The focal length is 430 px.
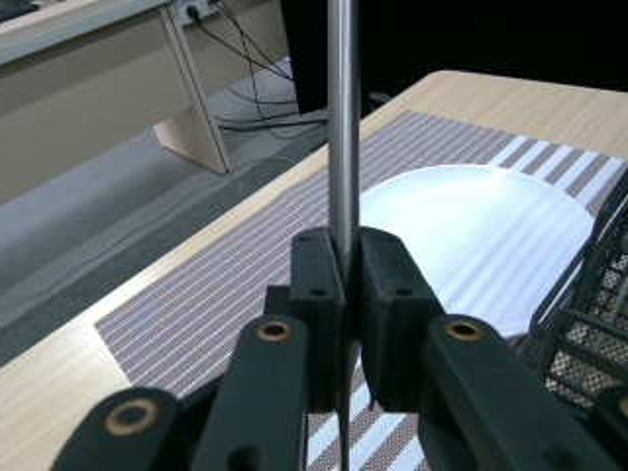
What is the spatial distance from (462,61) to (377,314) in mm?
1419

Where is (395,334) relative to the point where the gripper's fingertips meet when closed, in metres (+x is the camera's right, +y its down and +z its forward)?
(0.007, 0.010, -0.036)

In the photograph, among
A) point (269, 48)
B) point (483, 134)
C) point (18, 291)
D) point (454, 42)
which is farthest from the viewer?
point (269, 48)

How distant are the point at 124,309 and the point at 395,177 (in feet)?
0.922

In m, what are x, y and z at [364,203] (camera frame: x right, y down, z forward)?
(0.047, -0.030, 0.401)

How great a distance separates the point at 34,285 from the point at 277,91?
1520 mm

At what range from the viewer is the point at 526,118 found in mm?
489

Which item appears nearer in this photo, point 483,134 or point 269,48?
point 483,134

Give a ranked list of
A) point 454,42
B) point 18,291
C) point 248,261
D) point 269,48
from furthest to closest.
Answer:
point 269,48 > point 18,291 > point 454,42 > point 248,261

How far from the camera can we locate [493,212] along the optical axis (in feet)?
1.223

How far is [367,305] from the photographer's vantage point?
8.9 cm

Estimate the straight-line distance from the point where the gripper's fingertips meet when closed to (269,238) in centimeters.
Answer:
30.5

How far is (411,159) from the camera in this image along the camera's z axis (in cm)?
47.1

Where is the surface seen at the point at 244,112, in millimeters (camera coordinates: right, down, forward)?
(-368, -649, 2246)

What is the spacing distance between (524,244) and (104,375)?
345 millimetres

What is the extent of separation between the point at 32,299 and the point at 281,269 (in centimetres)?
143.2

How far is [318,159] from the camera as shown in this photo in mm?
510

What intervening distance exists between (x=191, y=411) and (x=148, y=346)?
306mm

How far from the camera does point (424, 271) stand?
337mm

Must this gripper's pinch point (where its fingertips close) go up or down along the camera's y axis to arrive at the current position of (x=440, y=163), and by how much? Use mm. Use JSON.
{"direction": "up", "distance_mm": 84}

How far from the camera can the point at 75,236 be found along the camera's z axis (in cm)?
169.3

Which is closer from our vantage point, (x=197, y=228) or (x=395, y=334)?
(x=395, y=334)

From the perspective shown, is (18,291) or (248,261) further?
(18,291)

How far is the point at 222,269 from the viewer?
15.48 inches

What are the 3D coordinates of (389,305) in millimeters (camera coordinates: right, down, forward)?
(13, 12, 76)

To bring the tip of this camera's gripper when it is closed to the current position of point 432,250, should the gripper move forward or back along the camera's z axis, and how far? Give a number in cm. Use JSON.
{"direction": "forward", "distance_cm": 23.9}

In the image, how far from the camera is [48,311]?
137.9 cm
